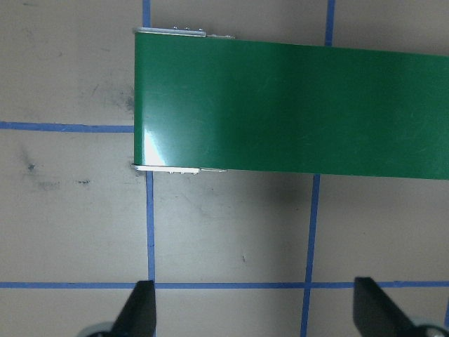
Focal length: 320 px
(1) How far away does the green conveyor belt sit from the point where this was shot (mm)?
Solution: 378 mm
